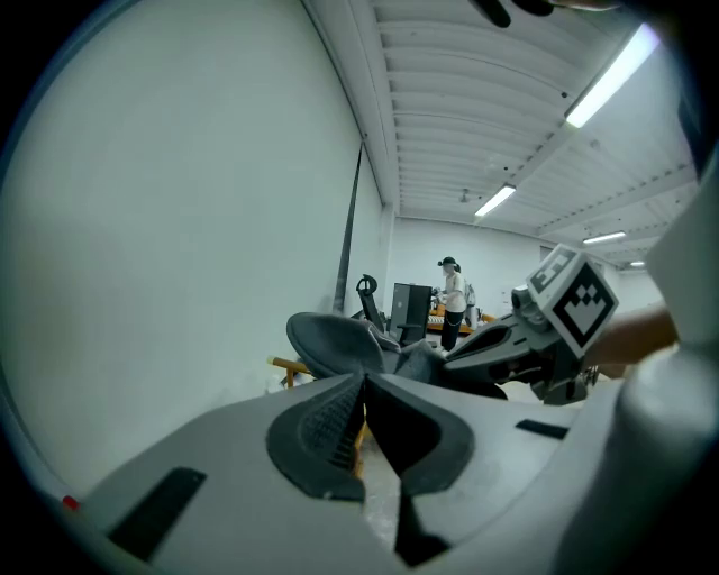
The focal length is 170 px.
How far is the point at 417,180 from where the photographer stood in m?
2.663

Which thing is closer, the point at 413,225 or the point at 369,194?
the point at 369,194

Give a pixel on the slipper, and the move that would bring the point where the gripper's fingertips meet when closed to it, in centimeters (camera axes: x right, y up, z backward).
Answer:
(335,340), offset (-3.8, -1.0, -8.4)

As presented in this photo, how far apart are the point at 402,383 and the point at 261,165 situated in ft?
2.489

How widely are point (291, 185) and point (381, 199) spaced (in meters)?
2.690

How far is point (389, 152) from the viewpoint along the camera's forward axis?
1850 mm

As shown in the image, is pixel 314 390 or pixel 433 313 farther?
pixel 433 313

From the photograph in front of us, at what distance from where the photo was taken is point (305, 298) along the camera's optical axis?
0.996m

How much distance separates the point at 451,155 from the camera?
1.861m

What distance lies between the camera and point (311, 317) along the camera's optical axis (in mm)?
219

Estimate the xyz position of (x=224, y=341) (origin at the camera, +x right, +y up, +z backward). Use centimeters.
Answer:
(-44.5, -17.8, -44.9)

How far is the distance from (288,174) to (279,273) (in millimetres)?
459

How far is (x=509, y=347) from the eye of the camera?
5.06 inches

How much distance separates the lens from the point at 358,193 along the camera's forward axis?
1661 mm

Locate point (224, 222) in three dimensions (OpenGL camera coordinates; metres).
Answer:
(-0.414, 0.197, -0.412)

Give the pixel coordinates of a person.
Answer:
(453,298)

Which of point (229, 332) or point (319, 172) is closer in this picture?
point (229, 332)

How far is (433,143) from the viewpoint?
172.4 cm

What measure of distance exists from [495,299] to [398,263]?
258.2cm
